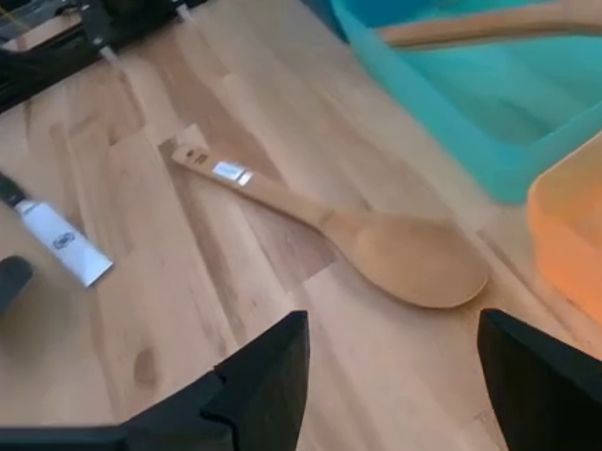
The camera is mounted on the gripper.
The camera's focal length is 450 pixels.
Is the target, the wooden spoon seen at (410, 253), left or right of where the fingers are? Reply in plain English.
Should be right.
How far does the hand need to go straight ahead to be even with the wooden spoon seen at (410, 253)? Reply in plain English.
It's 18.5 cm.
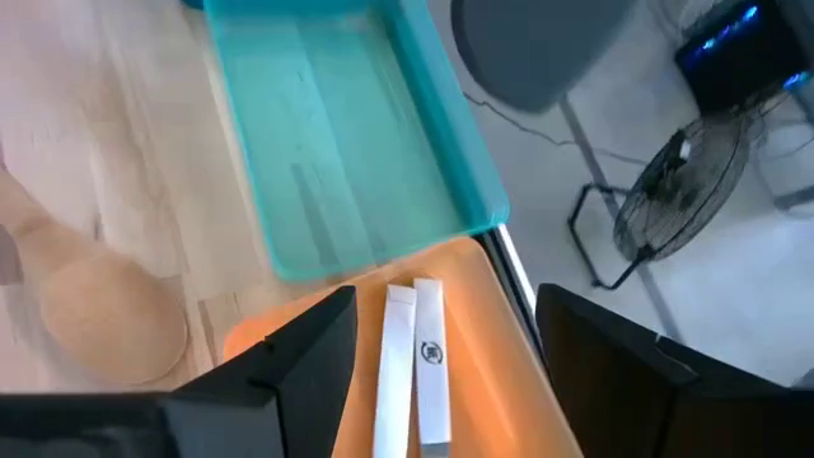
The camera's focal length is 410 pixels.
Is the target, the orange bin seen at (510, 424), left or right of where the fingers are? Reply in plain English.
Should be right.
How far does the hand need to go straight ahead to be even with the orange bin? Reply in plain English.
It's 16.6 cm.
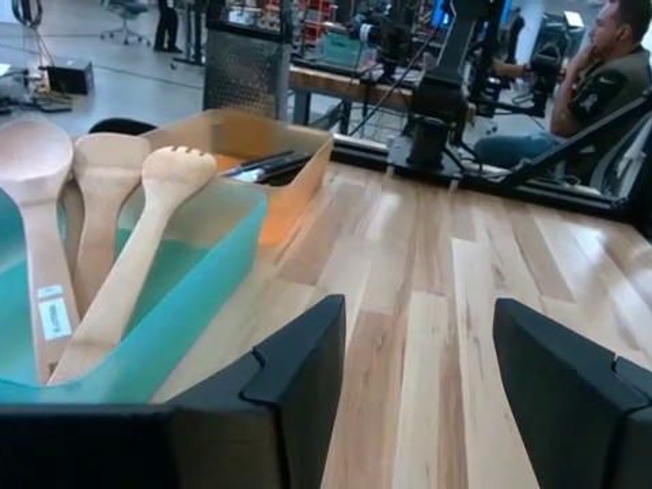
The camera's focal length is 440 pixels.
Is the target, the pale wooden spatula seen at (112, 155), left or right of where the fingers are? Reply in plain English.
Should be left.
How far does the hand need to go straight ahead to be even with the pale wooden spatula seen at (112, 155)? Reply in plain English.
It's 27.5 cm.
